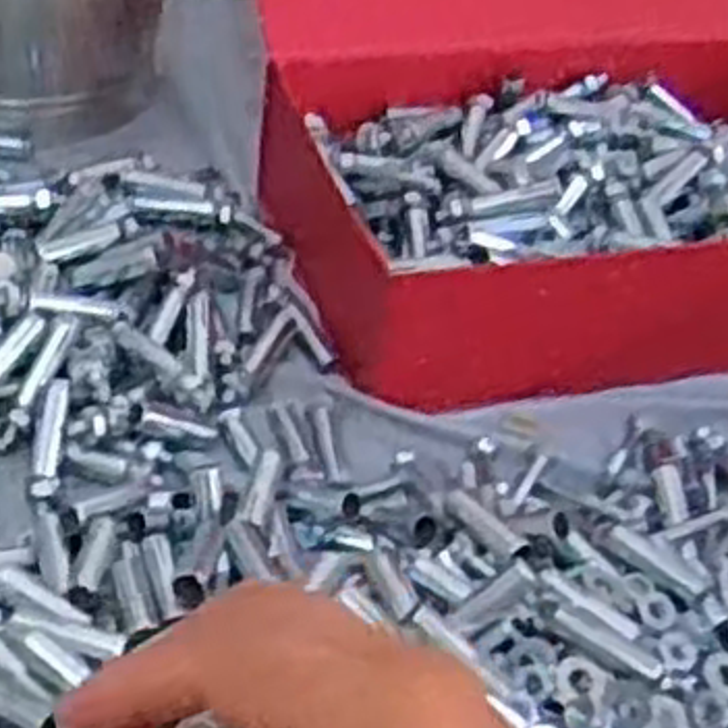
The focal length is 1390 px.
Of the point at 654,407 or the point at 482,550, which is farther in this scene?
the point at 654,407

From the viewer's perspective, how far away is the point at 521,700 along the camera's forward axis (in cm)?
45.2

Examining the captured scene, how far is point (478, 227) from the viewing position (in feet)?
1.986

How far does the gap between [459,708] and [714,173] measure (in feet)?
1.347

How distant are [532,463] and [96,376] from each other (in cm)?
17.9

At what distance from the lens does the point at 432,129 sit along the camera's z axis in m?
0.657

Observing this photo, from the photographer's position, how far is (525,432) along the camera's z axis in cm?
59.4

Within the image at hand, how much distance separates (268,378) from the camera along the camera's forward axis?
1.966 feet

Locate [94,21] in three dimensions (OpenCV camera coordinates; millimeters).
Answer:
(-140, -178, 712)

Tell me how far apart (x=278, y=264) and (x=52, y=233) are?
10.8 centimetres

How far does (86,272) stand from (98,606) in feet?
0.654

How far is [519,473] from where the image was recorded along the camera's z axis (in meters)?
0.565

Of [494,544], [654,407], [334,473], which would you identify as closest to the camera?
[494,544]

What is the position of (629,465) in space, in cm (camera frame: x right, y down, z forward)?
(10.9, 4.2, 58.0)

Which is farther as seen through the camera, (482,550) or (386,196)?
(386,196)

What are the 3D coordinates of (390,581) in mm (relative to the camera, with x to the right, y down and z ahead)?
(9, 73, 470)

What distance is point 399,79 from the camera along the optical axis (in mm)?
696

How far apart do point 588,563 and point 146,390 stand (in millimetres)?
198

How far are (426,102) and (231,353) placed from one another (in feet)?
0.617

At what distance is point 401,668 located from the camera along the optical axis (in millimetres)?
306

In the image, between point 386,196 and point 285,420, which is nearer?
point 285,420

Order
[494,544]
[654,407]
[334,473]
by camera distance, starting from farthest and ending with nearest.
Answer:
1. [654,407]
2. [334,473]
3. [494,544]

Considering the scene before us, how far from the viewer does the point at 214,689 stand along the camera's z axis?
30.4 cm
